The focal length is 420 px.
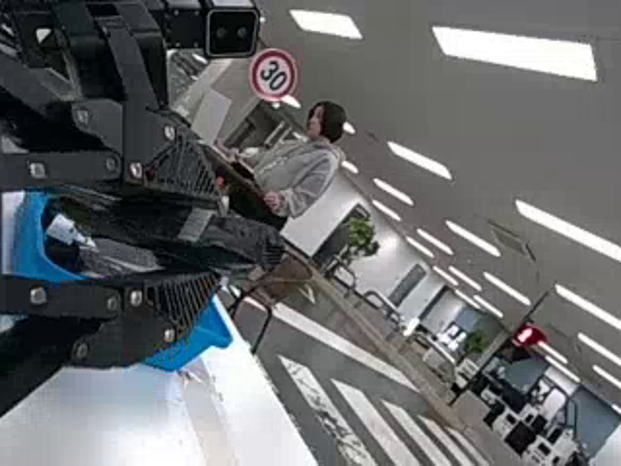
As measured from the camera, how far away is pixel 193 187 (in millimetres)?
184

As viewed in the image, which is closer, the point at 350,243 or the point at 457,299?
the point at 350,243

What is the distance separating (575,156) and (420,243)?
4.482 metres

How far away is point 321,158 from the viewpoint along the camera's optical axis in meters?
2.346

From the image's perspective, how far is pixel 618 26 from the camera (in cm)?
199.9

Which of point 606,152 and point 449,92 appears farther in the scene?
point 449,92

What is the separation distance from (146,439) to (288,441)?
0.222m

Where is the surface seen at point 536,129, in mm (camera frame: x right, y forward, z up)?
(1822, 3211, 839)

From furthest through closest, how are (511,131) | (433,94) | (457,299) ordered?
(457,299) > (433,94) > (511,131)

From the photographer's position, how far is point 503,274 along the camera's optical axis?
21.666ft

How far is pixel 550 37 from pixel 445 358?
5.845 meters

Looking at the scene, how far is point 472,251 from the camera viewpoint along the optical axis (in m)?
6.758

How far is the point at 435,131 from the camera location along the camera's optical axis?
4.644 m

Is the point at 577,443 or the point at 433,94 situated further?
the point at 577,443

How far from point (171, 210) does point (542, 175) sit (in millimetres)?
4162

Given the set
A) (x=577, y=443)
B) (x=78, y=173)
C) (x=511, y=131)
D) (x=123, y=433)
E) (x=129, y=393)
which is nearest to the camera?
(x=78, y=173)

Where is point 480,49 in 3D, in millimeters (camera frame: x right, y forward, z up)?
(1206, 2866, 1306)

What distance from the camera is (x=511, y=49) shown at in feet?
8.567

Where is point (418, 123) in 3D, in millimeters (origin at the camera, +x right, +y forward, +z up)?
(1259, 4795, 1279)

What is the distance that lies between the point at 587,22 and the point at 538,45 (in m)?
0.307

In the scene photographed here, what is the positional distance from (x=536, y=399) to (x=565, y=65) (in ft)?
19.477

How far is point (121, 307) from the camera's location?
145mm

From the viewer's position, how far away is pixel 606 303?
497.8 centimetres
